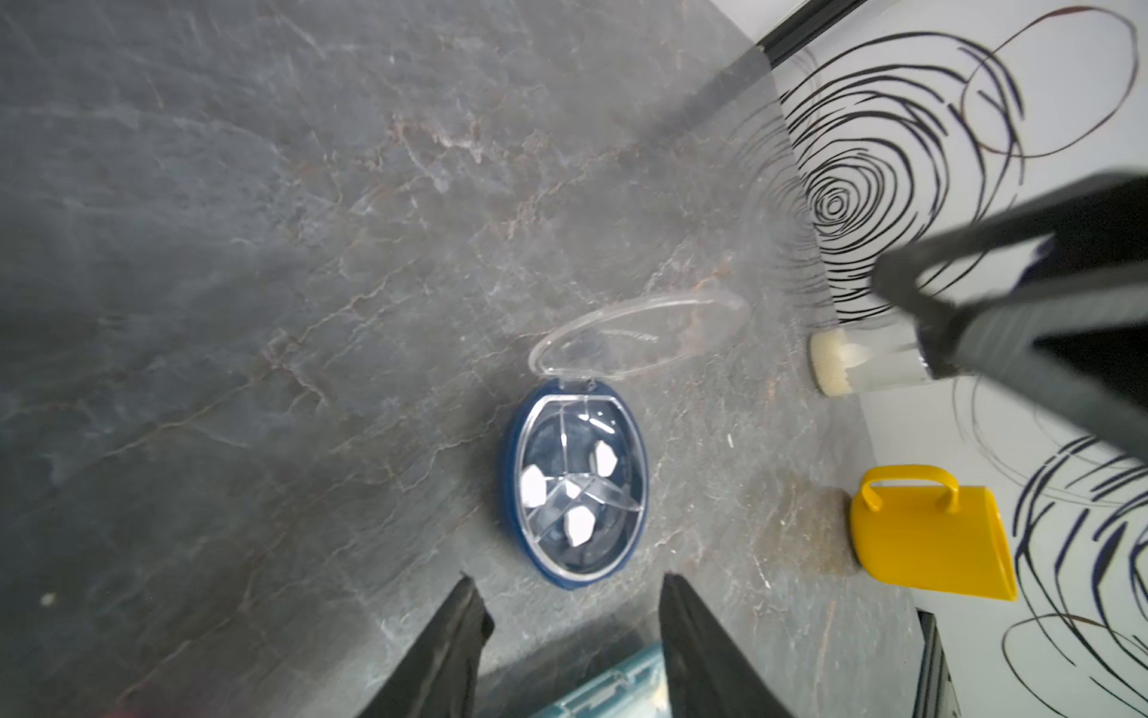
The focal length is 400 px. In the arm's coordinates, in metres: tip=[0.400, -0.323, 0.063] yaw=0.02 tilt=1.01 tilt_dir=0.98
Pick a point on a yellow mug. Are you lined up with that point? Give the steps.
Yellow mug: at (930, 542)
Going straight down, the gripper lands at: (462, 565)
Error right in the picture ≈ 0.387 m
Error up in the picture ≈ -0.015 m (measured parallel to the ground, though from here the point appears above the landing spot)
Picture right, in the arm's axes = (cos(yaw), sin(yaw)) = (cos(0.02), sin(0.02)) = (1.000, 0.020)
Picture up, in the arm's axes = (-sin(yaw), cos(yaw)) = (-0.020, 1.000)
Move = error right · picture right + error up · picture up = 0.387 · (1.000, 0.020) + (-0.015) · (-0.020, 1.000) = (0.387, -0.007) m
Goal = tip + move = (0.400, -0.323) + (0.387, -0.007) = (0.787, -0.330) m
Distance to move = √(0.387² + (-0.007)²) = 0.387 m
Lined up (within 0.02 m)? 0.387 ≥ 0.02, so no
